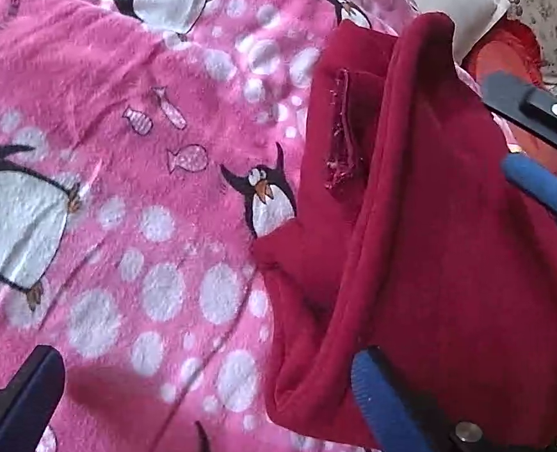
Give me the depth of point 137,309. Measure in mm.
133 mm
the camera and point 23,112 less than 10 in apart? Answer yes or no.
yes
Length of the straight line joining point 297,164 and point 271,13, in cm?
8.6 cm
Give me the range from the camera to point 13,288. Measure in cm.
10.4 cm
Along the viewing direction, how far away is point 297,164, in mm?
205 mm
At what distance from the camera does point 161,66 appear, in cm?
16.6 cm
